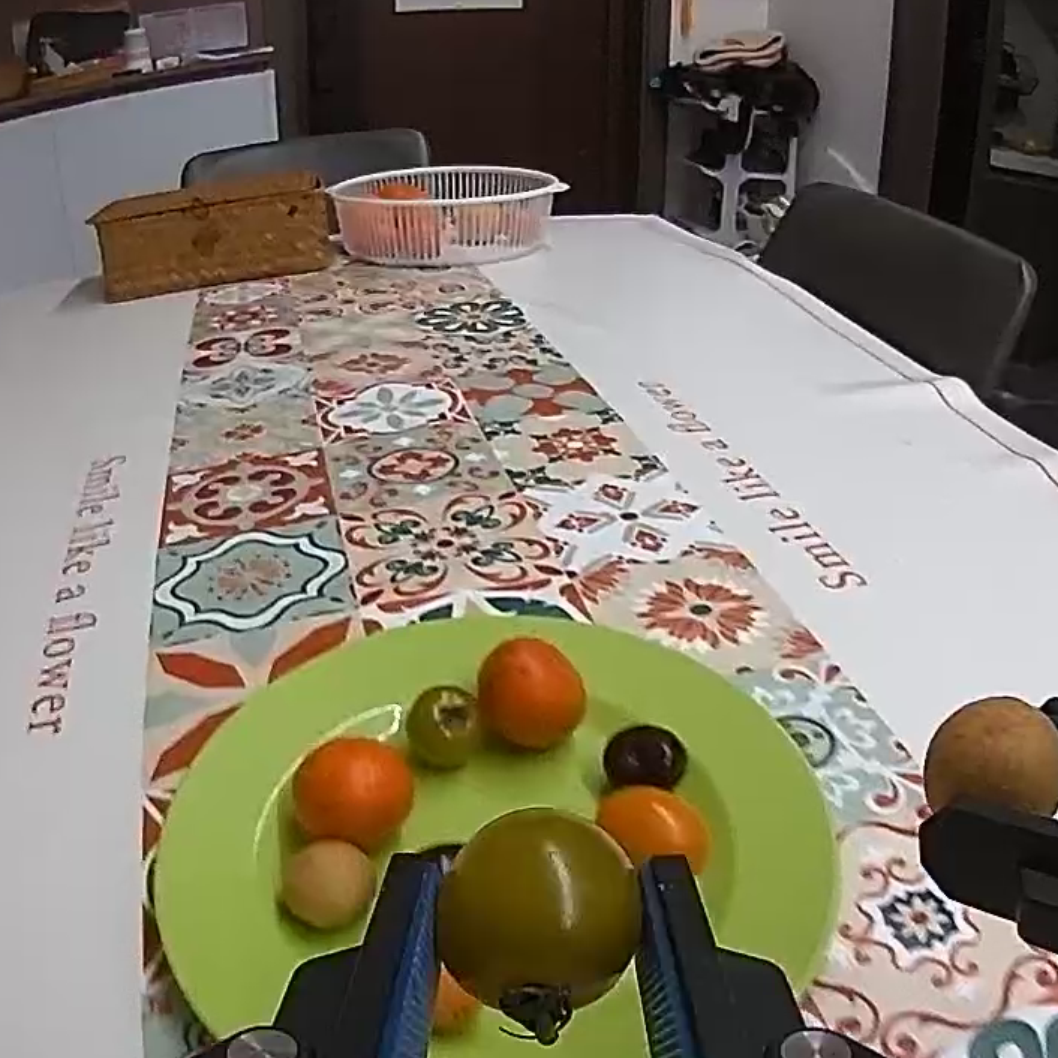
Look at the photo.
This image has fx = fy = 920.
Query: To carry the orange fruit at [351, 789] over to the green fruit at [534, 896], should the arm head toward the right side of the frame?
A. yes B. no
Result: A.
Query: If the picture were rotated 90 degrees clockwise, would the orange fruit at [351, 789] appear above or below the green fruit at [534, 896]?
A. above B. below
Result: A.
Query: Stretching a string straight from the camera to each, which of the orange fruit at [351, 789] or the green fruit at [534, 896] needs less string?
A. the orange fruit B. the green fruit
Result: B.
